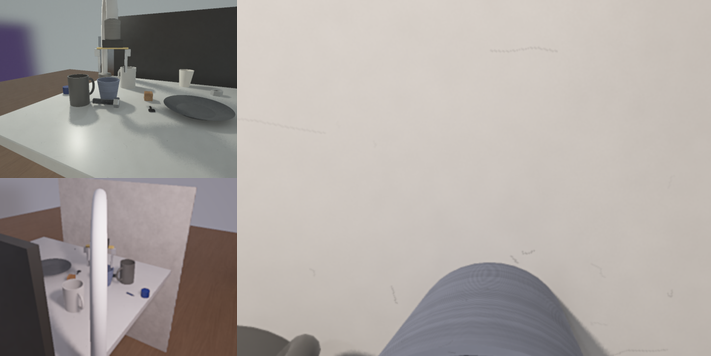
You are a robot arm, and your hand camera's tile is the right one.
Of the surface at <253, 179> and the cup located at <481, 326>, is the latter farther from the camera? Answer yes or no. no
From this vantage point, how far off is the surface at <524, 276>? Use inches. about 9.1 in
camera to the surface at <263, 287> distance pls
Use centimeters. about 25.1 cm
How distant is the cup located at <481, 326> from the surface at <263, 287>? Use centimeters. about 11.4 cm
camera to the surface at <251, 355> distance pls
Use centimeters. about 24.0 cm
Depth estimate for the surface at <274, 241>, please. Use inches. about 9.6 in
